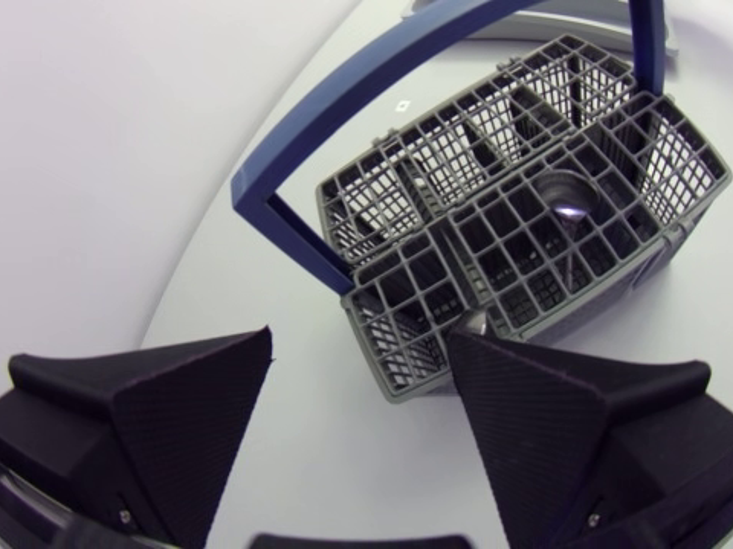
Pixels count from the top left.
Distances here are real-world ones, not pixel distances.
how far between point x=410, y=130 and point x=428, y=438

22.6 centimetres

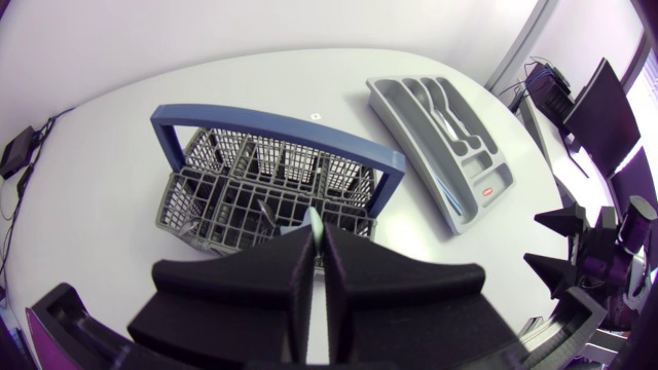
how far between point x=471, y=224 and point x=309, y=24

60.6 centimetres

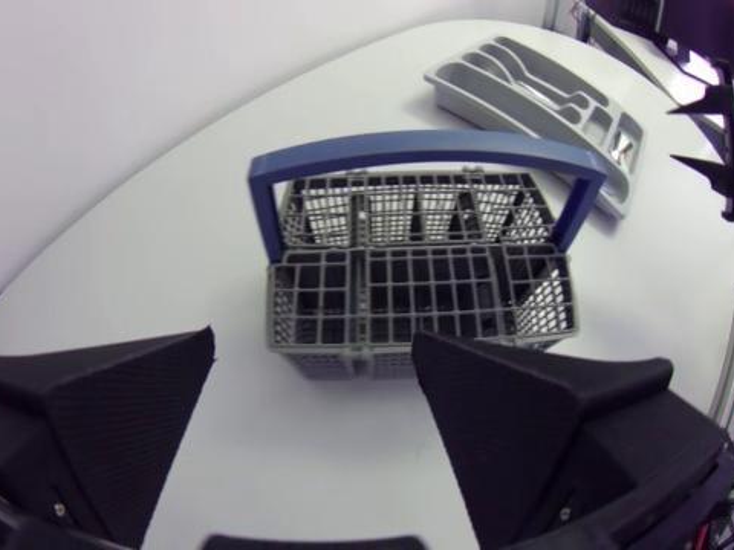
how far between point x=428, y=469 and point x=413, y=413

5.7 centimetres

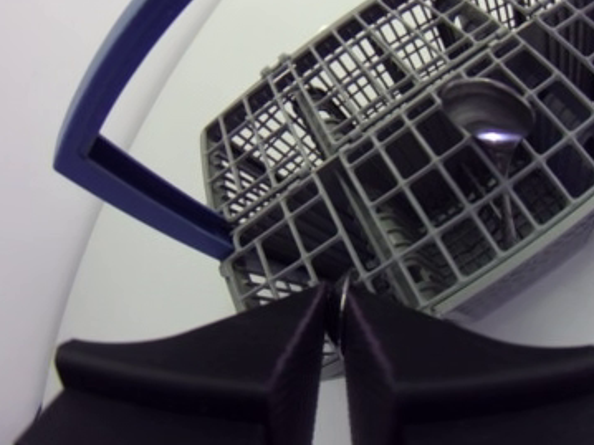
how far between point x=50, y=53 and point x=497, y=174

52.0 centimetres

